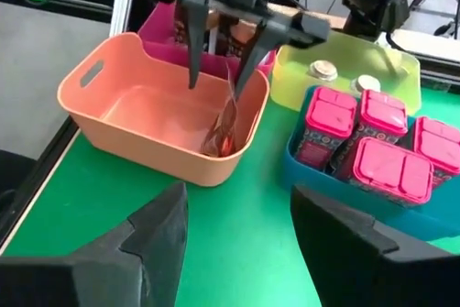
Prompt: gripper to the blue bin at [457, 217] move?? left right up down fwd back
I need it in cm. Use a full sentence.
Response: The fingertips need to go 22.4 cm right, 11.0 cm down and 14.3 cm forward.

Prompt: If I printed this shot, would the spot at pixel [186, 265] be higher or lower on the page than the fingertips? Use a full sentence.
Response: The spot at pixel [186, 265] is lower in the shot.

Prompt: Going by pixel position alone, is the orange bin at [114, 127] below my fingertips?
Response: No.

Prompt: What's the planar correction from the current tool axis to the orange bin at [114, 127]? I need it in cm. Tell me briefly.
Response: The gripper should go 10.7 cm left and 3.1 cm down.

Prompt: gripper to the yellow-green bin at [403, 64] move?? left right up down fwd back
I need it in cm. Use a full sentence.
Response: The fingertips need to go 26.2 cm right, 1.4 cm up and 34.0 cm forward.

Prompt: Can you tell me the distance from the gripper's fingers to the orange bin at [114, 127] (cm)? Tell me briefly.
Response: About 20.9 cm.

